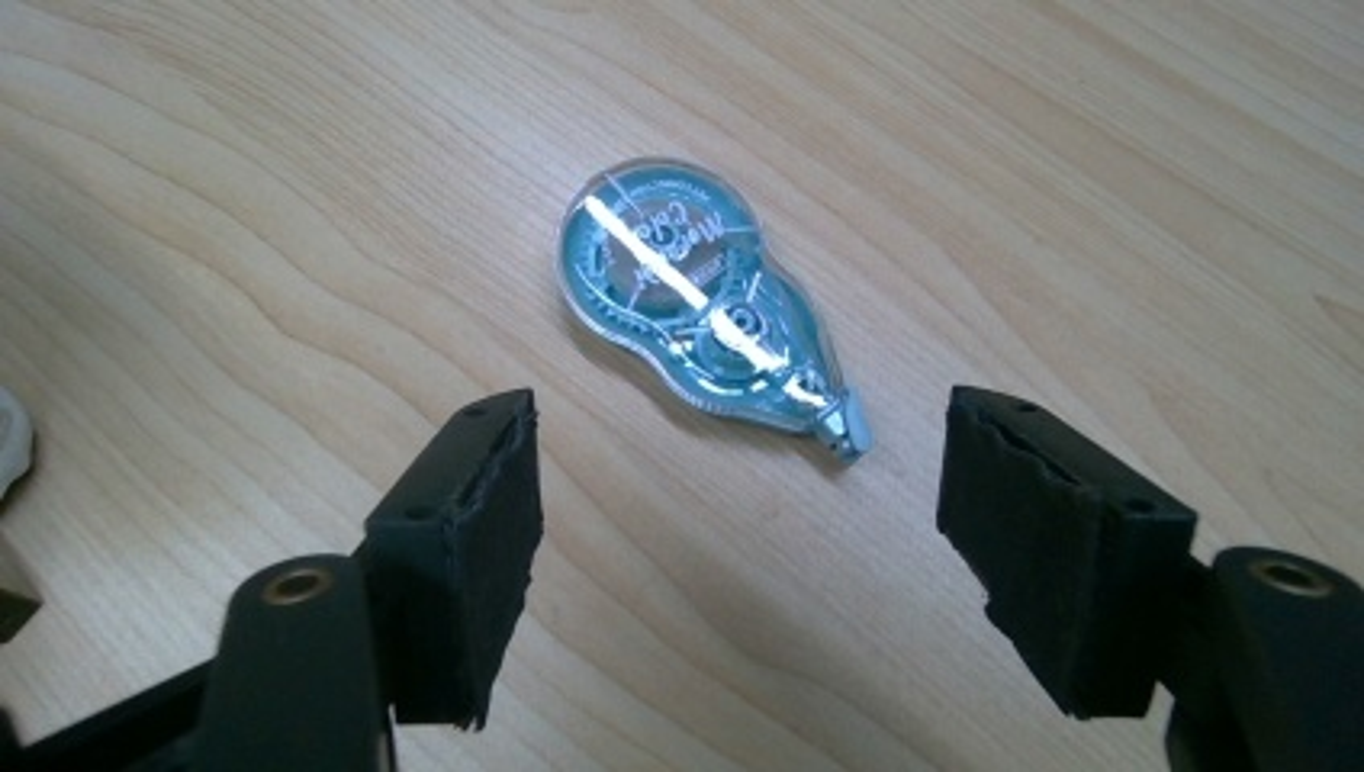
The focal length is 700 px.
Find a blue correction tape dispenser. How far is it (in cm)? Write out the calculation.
Position in the image: (680, 287)
Edges: (581, 197), (860, 409)
Span in pixels = sqrt((860 - 581)^2 + (409 - 197)^2) = 350 px
Physical span ≈ 8.5 cm
Depth = focal length * physical span / span in pixels = 700 * 8.5 / 350 = 17.0 cm
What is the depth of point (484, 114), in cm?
19.5
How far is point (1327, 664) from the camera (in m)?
0.06
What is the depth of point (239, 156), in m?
0.19
